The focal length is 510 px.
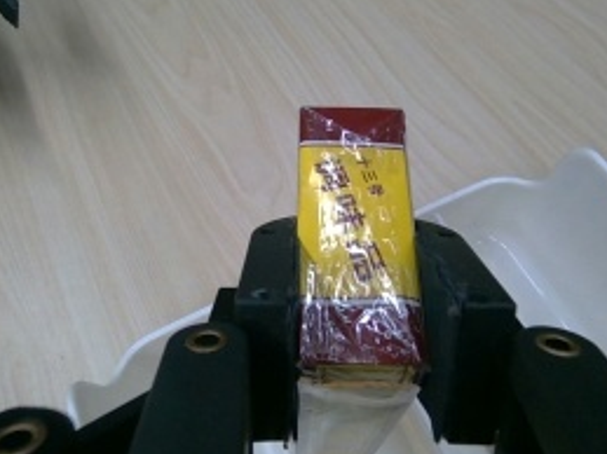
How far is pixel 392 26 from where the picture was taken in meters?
0.39

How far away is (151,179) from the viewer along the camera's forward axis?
33.4 centimetres

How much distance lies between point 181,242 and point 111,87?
0.478 feet

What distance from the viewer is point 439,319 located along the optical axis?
0.254 feet

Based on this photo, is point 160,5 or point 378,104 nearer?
point 378,104

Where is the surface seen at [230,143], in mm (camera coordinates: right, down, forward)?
(-49, -56, 344)

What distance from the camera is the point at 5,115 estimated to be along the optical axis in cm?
36.7

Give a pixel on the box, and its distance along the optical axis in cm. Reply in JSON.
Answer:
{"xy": [357, 249], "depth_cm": 8.9}

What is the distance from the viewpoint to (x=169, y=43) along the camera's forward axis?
39.2 cm

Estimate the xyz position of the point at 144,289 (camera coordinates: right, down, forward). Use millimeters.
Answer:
(-93, 36, 298)

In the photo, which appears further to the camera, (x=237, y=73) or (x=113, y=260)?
(x=237, y=73)

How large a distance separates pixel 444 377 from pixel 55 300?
277 millimetres

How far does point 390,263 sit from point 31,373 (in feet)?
0.86

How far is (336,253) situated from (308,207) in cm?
1.1

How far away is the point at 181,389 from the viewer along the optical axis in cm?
6.0

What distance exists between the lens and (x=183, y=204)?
0.32 metres

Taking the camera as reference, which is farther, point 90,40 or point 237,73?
point 90,40

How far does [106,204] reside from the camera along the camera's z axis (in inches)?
12.85
